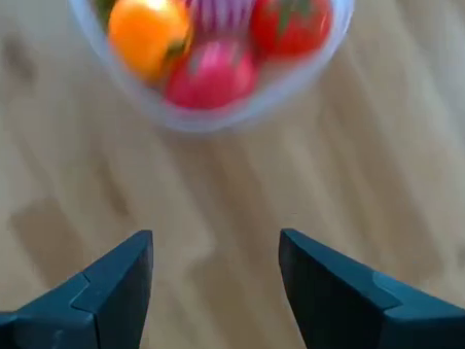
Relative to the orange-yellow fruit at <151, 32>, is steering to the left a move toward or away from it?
Toward
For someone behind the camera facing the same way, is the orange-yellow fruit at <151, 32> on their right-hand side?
No
